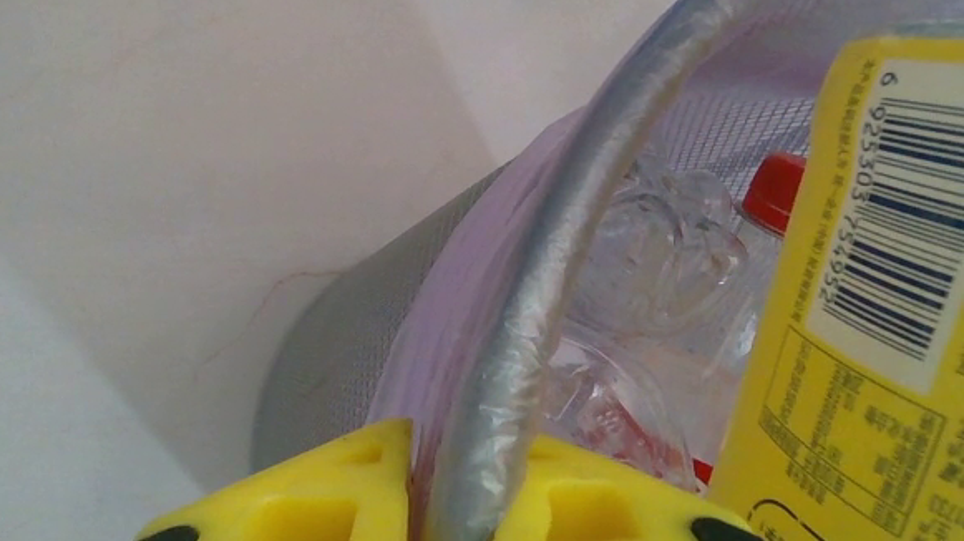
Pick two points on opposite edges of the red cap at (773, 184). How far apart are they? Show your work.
Physical span: about 2.1 cm
Edge pixels: (761, 224), (784, 153)
Apparent span = sqrt((784 - 761)^2 + (224 - 153)^2) = 75 px
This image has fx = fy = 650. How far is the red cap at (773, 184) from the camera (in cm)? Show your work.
Distance from the camera = focal length * physical span / apparent span = 650 * 2.1 / 75 = 18.2 cm
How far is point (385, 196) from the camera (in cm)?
37.1
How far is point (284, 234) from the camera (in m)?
0.344
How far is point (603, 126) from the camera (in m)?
0.088
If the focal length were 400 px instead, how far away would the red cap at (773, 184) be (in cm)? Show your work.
Distance from the camera = focal length * physical span / apparent span = 400 * 2.1 / 75 = 11.2 cm
